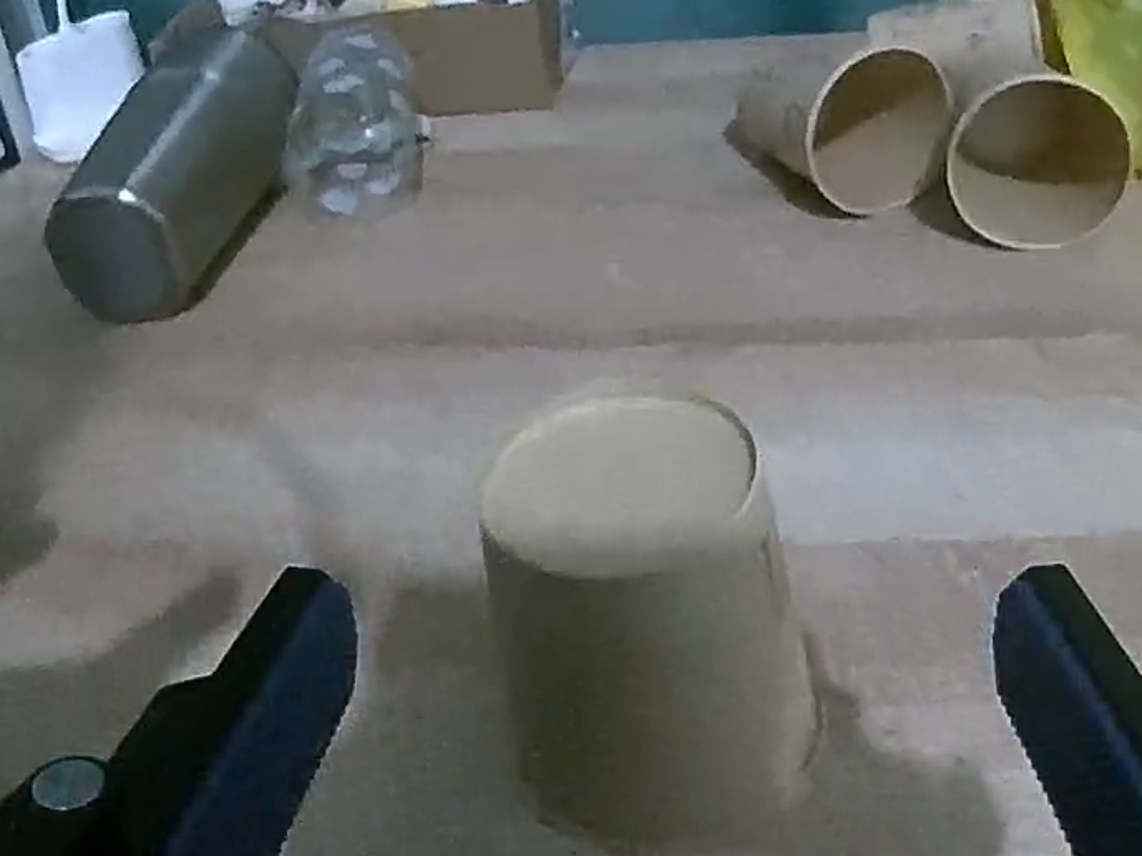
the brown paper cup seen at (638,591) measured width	55 mm
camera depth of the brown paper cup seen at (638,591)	163 mm
